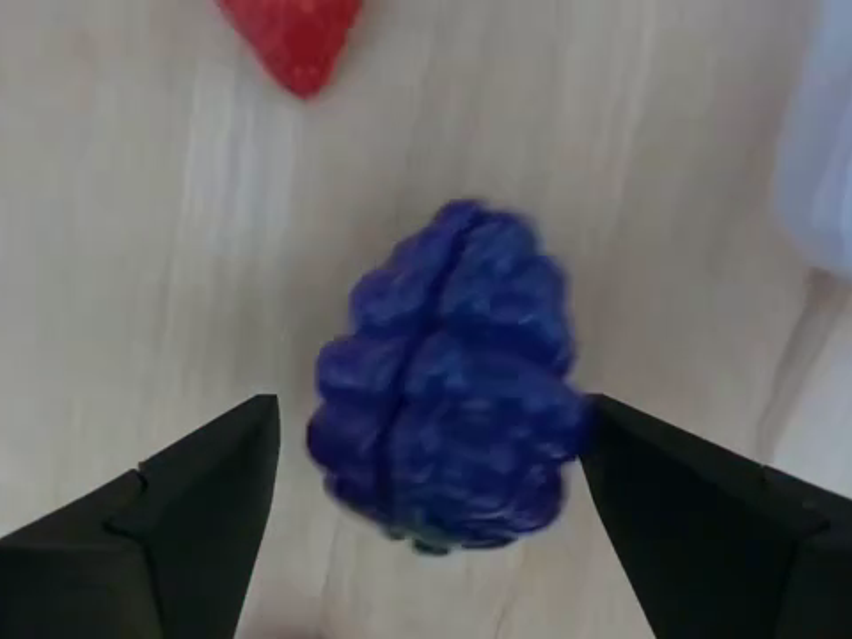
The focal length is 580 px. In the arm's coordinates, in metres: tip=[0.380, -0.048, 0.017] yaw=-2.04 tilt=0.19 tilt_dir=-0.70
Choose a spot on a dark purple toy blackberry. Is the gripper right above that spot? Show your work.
Dark purple toy blackberry: pixel (449, 419)
Going straight down, the gripper lands at: (434, 424)
Error right in the picture ≈ 0.000 m
Error up in the picture ≈ 0.007 m
Picture right, in the arm's axes = (cos(yaw), sin(yaw)) = (cos(-2.04), sin(-2.04)) = (-0.452, -0.892)
Picture up, in the arm's axes = (-sin(yaw), cos(yaw)) = (0.892, -0.452)
Move = error right × picture right + error up × picture up = 0.000 × (-0.452, -0.892) + 0.007 × (0.892, -0.452) = (0.006, -0.003) m
Target = tip + move = (0.380, -0.048) + (0.006, -0.003) = (0.386, -0.051) m
Distance to move = √(0.006² + (-0.003)²) = 0.007 m
Lined up (within 0.02 m)? 0.007 < 0.02, so yes
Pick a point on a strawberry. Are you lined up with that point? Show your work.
Strawberry: pixel (295, 29)
Going straight down, the gripper lands at: (434, 424)
Error right in the picture ≈ -0.024 m
Error up in the picture ≈ 0.070 m
Picture right, in the arm's axes = (cos(yaw), sin(yaw)) = (cos(-2.04), sin(-2.04)) = (-0.452, -0.892)
Picture up, in the arm's axes = (-sin(yaw), cos(yaw)) = (0.892, -0.452)
Move = error right × picture right + error up × picture up = -0.024 × (-0.452, -0.892) + 0.070 × (0.892, -0.452) = (0.073, -0.010) m
Target = tip + move = (0.380, -0.048) + (0.073, -0.010) = (0.453, -0.058) m
Distance to move = √(0.073² + (-0.010)²) = 0.074 m
Lined up (within 0.02 m)? 0.074 ≥ 0.02, so no
